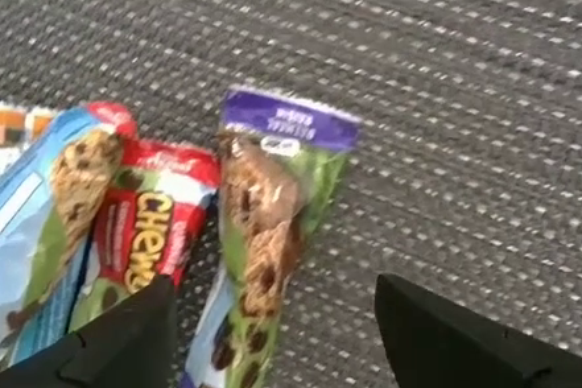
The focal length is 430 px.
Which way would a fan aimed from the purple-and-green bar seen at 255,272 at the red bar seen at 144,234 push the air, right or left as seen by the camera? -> left
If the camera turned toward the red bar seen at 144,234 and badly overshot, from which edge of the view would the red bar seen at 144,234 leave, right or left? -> right
